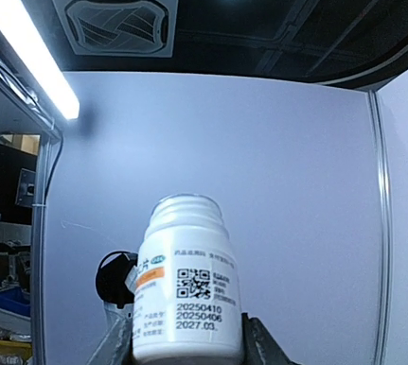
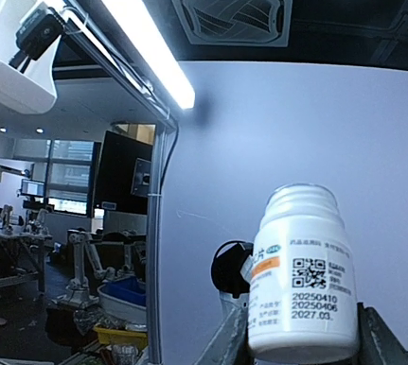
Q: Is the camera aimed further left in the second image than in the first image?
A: Yes.
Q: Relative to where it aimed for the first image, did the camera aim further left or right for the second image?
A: Left.
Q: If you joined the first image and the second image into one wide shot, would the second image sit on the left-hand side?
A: Yes.
